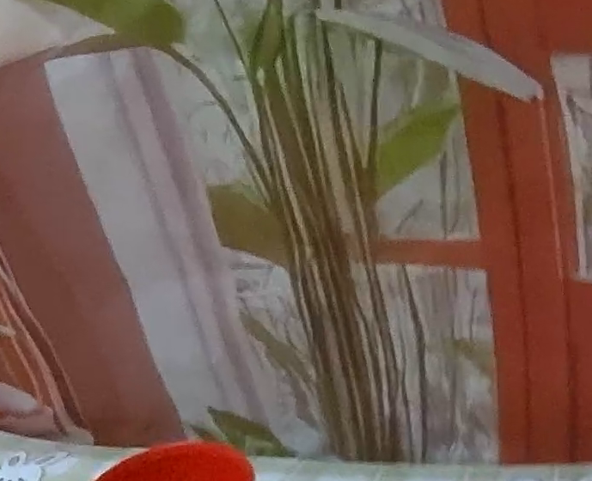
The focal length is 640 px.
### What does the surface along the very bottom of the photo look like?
It is a pale green surface with a white pattern on it.

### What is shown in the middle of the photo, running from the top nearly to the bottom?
It is a plant with tall, thin stems and green leaves.

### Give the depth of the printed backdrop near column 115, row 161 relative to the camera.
48.5 centimetres

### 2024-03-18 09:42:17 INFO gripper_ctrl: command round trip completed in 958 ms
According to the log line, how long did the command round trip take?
958 ms

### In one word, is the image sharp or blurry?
Blurry

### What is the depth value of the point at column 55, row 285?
55.0 centimetres

